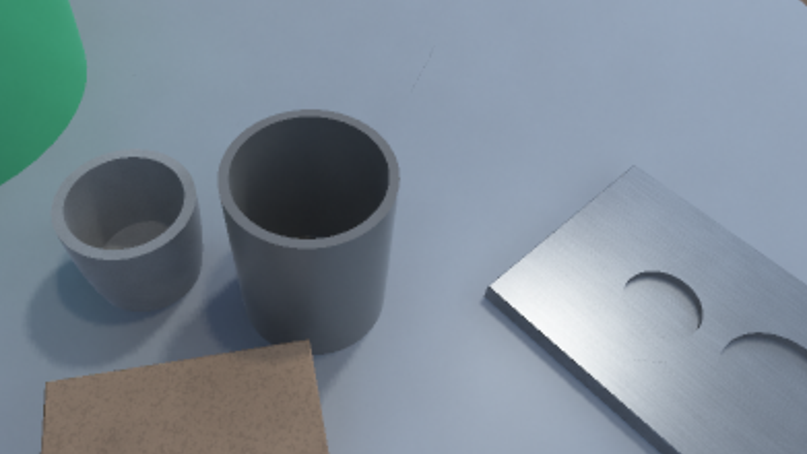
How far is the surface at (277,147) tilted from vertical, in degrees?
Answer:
0°
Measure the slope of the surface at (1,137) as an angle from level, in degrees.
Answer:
88°
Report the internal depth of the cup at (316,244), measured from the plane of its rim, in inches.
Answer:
3 inches
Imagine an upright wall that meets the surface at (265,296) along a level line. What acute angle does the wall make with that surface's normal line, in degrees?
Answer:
89°
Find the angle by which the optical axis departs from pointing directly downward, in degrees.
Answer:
37°
